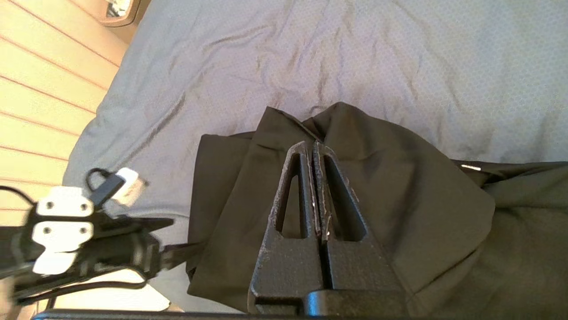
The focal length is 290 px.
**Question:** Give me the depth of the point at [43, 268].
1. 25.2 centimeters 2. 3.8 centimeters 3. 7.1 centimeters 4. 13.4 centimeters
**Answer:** 1

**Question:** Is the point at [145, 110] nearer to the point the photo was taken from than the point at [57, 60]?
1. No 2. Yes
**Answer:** 2

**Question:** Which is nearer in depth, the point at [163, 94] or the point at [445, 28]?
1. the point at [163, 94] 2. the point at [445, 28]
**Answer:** 2

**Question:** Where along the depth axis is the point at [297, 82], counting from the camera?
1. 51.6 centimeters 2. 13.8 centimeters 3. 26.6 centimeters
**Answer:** 1

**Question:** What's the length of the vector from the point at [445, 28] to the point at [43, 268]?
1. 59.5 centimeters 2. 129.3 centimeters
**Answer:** 1

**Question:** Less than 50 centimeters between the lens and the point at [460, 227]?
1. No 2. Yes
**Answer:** 2

